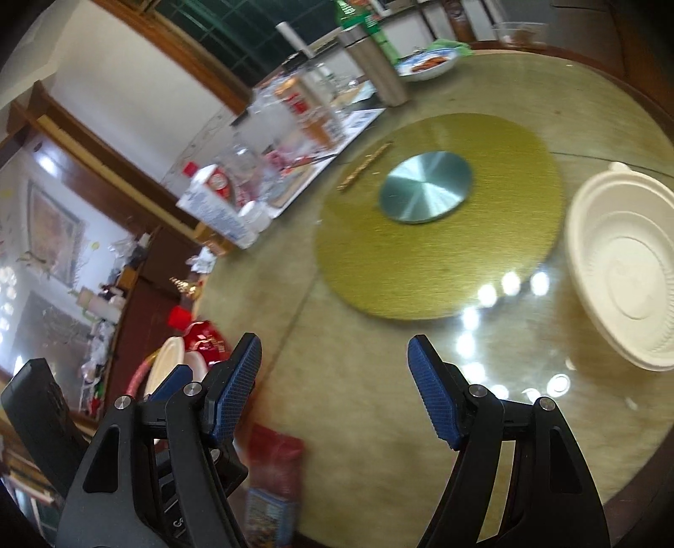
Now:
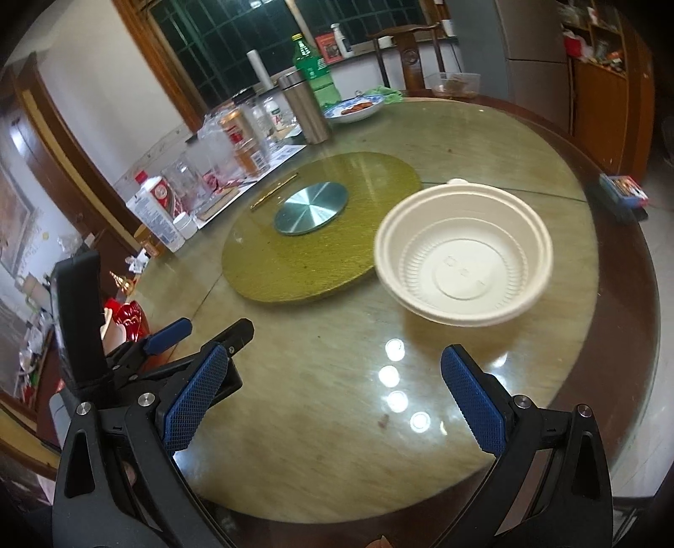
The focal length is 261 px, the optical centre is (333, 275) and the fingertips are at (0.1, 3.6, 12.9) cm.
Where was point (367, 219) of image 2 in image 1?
[507, 202]
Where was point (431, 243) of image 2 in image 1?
[599, 241]
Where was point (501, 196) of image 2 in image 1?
[661, 189]
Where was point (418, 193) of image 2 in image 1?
[594, 179]
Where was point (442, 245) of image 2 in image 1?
[608, 244]
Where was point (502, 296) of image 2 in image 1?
[666, 314]
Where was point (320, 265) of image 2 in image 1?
[466, 267]
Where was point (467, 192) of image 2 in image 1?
[632, 182]
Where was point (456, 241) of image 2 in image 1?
[622, 239]
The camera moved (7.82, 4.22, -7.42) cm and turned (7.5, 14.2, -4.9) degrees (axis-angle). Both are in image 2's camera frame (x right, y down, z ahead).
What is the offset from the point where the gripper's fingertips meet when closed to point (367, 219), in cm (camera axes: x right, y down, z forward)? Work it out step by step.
Match in image 1: (507, 202)
Lens distortion: too large to triangulate
Estimated depth ≈ 33.1 cm
Right of the camera ≈ 4.4 cm
Down from the camera ≈ -7.3 cm
From the fingertips = (right, down, depth) − fingertips = (4.4, -7.3, 33.1) − (0.1, 3.6, 12.9) = (4.3, -10.9, 20.2) cm
Would the fingertips close on that exact spot? no
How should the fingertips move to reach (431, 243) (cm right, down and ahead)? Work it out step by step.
Match in image 1: (599, 241)
Lens distortion: too large to triangulate
Estimated depth ≈ 24.8 cm
Right of the camera ≈ 9.8 cm
Down from the camera ≈ -3.3 cm
From the fingertips = (right, down, depth) − fingertips = (9.8, -3.3, 24.8) − (0.1, 3.6, 12.9) = (9.7, -6.9, 11.9) cm
Would the fingertips close on that exact spot? no
